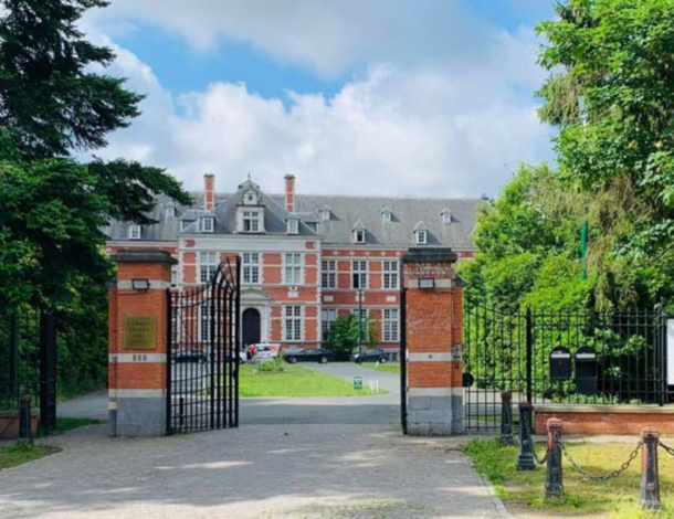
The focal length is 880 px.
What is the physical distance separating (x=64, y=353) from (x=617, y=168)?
17.4 metres

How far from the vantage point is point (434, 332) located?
15.3 metres

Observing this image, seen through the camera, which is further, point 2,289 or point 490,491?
point 2,289

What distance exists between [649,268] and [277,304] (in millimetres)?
48695

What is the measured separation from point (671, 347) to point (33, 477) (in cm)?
1058

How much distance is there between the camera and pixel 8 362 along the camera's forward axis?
18812 mm

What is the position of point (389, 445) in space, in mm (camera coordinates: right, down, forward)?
(845, 2996, 14164)

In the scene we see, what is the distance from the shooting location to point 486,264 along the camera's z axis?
37.0m

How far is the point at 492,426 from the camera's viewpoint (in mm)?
16391

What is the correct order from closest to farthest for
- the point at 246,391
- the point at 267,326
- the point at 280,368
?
the point at 246,391 → the point at 280,368 → the point at 267,326

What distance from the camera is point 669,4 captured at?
1358cm

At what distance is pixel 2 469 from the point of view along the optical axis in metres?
12.2

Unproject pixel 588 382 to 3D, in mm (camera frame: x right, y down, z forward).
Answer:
(4487, 2199, 15711)

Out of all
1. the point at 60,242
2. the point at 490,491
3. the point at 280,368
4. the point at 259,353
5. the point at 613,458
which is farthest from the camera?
the point at 259,353

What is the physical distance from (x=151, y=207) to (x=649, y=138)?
9.73m

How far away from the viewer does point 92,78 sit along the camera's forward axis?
55.5 feet

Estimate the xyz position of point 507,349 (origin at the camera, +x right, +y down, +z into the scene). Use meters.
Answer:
(5.21, 2.75, 26.84)

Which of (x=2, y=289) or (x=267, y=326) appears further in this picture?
(x=267, y=326)

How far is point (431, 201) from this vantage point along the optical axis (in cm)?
7456

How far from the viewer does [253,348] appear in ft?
186

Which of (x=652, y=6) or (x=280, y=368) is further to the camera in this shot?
(x=280, y=368)

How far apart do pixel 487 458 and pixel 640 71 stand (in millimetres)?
6896

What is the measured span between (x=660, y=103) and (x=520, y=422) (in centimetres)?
653
